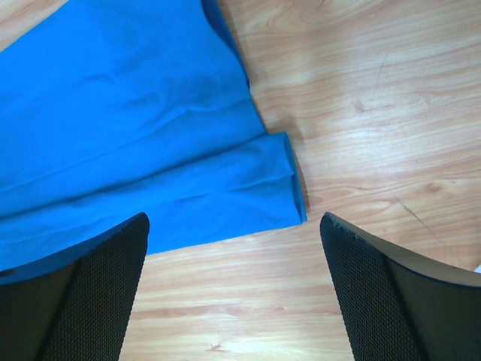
Find the left/right offset of the blue cloth at <129, 116> relative to the tips of the gripper.

About 8.6 cm left.

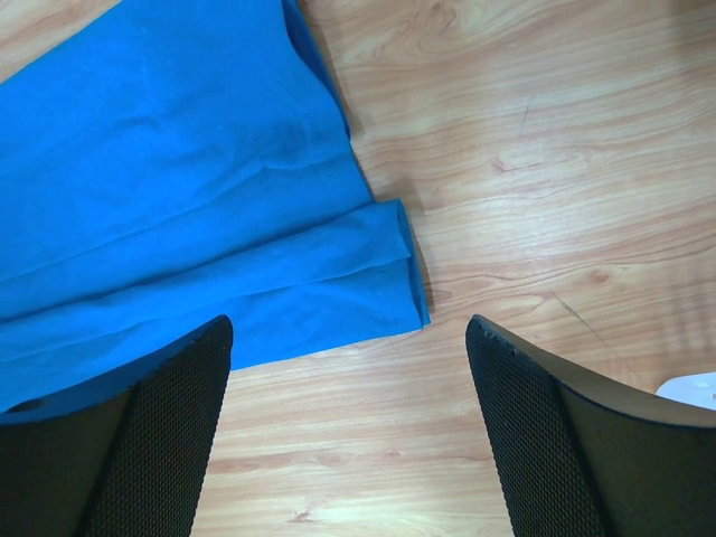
Find the left/right offset of the blue cloth at <182, 185> relative to the tips of the gripper.

About 9.8 cm left.

